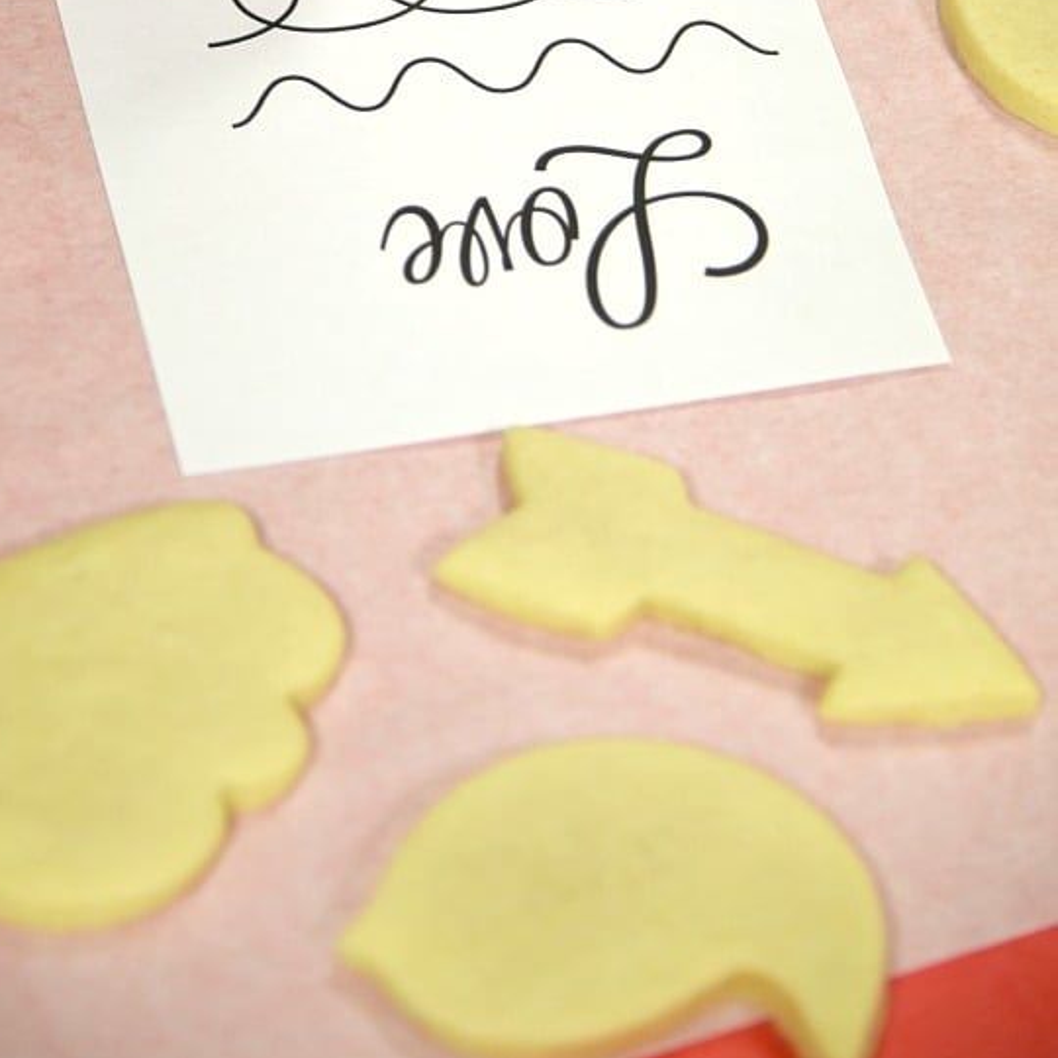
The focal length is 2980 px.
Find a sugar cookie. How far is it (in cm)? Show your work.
Location: (727, 588)
Edges: (506, 516), (1041, 696)
Size in the image = √((1041 − 506)² + (696 − 516)²) = 564 px
Physical size ≈ 9.8 cm
Distance from the camera = focal length × physical size / size in the image = 2980 × 9.8 / 564 = 51.8 cm
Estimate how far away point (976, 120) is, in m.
0.589
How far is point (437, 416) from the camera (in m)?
0.542
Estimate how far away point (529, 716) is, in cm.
50.7
